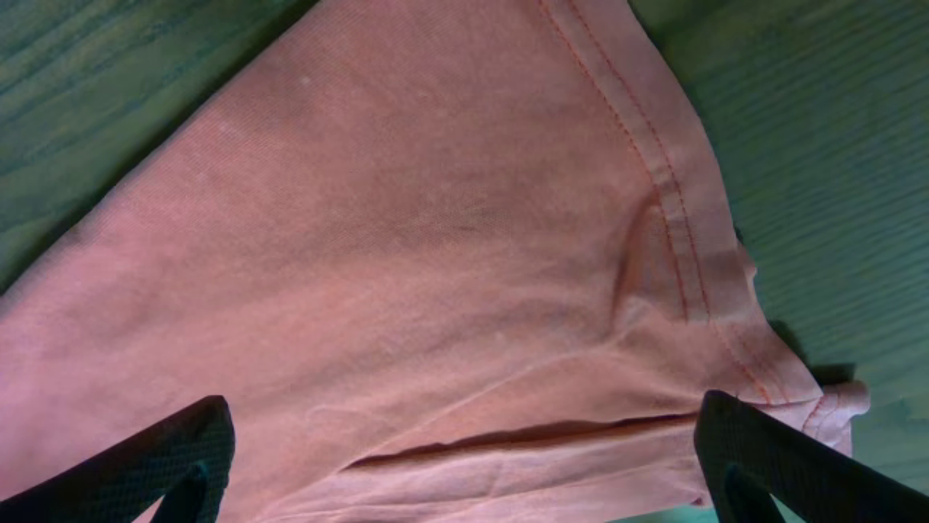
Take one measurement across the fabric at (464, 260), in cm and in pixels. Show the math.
Physical span ≈ 24.6 cm
Endpoints: (39, 260), (749, 260)
Apparent span = 749 - 39 = 710 px
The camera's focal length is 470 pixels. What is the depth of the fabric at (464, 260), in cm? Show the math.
Distance = focal length * physical span / apparent span = 470 * 24.6 / 710 = 16.3 cm
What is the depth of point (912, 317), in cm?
18.4
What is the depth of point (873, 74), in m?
0.137
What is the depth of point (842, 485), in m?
0.062
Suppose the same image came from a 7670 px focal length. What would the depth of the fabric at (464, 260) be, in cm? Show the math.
Distance = focal length * physical span / apparent span = 7670 * 24.6 / 710 = 265.7 cm
